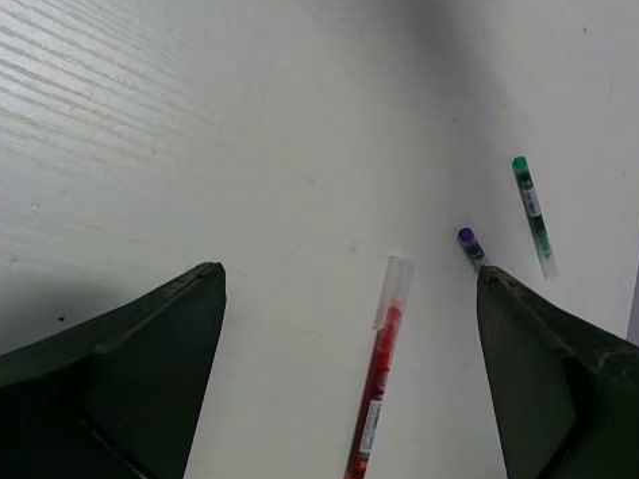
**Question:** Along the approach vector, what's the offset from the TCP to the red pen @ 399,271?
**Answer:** Projected onto the approach axis, the distance from the fingertips to the red pen @ 399,271 comes to 9.5 cm.

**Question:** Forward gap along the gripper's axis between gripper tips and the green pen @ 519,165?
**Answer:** For the fingertips to be even with the green pen @ 519,165, the arm must advance 22.0 cm.

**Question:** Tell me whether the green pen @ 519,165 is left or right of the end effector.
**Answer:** To bring the tool in line with the green pen @ 519,165, nudge it right.

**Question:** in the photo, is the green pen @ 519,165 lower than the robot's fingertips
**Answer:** No.

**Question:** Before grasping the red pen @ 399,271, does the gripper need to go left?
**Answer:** no

